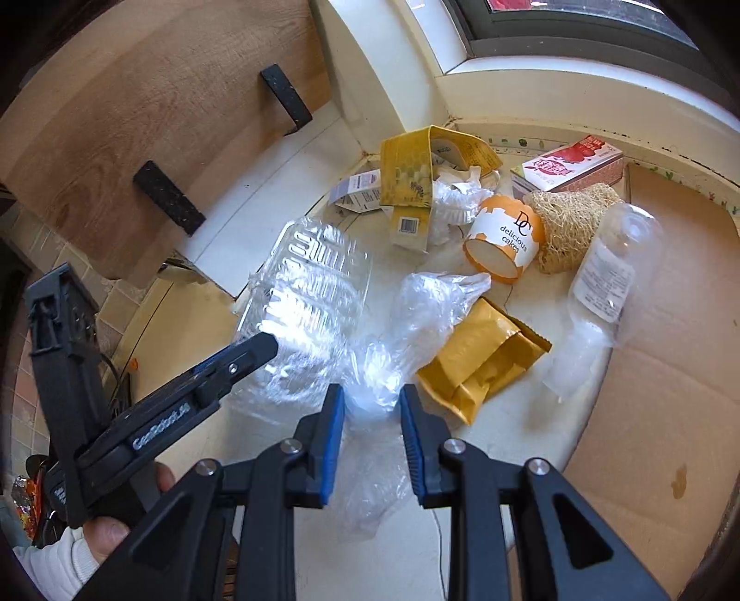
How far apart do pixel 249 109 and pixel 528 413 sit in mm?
335

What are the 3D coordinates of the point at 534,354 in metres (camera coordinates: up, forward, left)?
(-0.024, 0.160, -0.105)

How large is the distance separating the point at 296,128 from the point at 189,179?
0.123m

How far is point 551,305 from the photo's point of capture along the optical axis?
0.182 m

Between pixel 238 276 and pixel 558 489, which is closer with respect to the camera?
pixel 558 489

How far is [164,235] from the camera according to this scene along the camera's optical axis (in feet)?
0.647

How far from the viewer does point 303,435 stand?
8.8 centimetres

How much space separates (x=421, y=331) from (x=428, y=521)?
0.125 metres

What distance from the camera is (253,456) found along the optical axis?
0.756ft

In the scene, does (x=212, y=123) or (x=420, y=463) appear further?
(x=212, y=123)

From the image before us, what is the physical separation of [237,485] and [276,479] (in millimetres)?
13

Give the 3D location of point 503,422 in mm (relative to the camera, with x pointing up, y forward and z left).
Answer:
(-68, 159, -85)

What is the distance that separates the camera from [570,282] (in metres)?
0.182

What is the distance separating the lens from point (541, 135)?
25.0cm

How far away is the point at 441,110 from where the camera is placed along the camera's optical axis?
0.305 m

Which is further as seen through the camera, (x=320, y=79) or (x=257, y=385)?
(x=320, y=79)

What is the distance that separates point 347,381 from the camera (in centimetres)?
12.7
